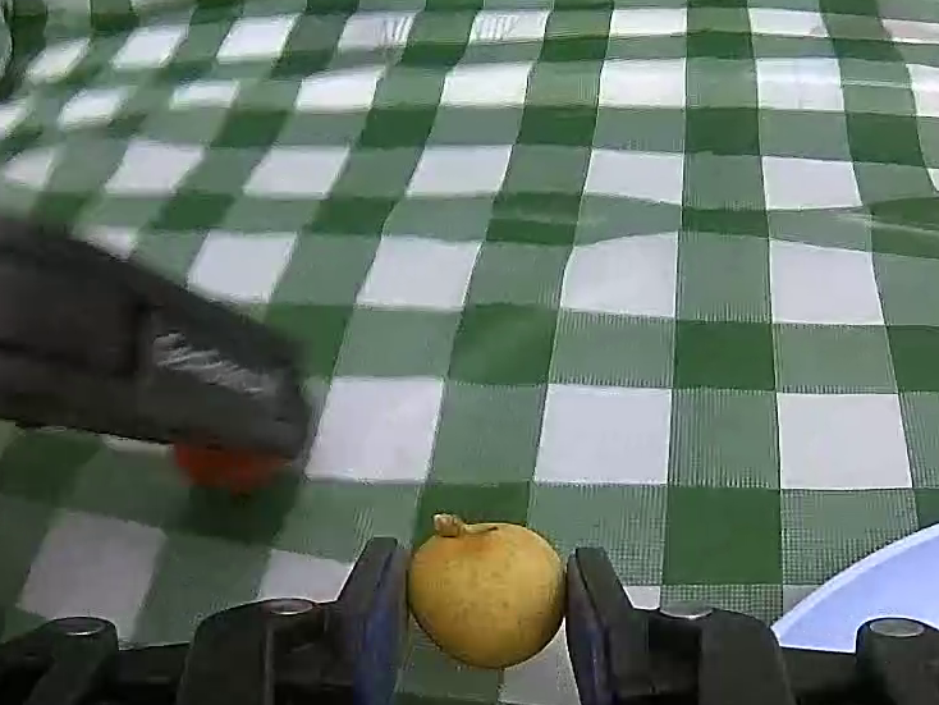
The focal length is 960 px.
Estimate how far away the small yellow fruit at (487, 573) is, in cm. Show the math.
Physical size ≈ 2.2 cm
Opposite edges: (475, 670), (495, 521)
Size in the image = sqrt((495 - 475)^2 + (670 - 521)^2) = 150 px
Distance from the camera = focal length * physical size / size in the image = 960 * 2.2 / 150 = 14.1 cm
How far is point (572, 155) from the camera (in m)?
0.337
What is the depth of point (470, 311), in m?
0.281
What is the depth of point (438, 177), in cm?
33.7
